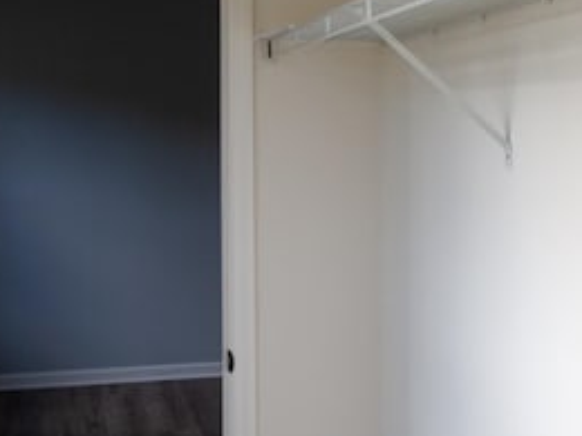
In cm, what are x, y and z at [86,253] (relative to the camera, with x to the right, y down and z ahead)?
(-126, 22, 747)

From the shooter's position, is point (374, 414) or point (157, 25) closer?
point (374, 414)

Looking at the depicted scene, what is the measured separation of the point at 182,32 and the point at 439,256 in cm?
508

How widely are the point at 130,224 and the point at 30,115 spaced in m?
0.90

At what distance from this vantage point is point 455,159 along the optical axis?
8.44 ft

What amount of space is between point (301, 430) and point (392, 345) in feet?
1.16

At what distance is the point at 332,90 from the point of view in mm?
3165

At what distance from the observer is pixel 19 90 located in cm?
734

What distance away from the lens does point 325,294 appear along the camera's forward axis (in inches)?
126

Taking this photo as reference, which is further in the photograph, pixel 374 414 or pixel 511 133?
pixel 374 414

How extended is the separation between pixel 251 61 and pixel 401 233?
1.96ft

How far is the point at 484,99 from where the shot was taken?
2367 millimetres

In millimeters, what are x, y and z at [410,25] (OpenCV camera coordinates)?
(257, -412, 2542)

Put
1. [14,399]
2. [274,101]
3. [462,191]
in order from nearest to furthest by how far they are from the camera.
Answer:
[462,191] < [274,101] < [14,399]

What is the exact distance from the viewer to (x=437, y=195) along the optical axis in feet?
8.87

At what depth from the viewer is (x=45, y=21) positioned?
24.0 ft

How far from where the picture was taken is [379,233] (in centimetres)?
320

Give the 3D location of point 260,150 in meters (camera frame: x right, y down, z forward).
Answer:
(-0.08, -0.18, 3.14)

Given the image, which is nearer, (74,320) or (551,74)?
(551,74)

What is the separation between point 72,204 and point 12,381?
45.1 inches

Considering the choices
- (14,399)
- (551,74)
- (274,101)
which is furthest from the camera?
(14,399)

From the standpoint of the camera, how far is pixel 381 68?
3150mm

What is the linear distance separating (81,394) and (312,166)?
4.50 metres
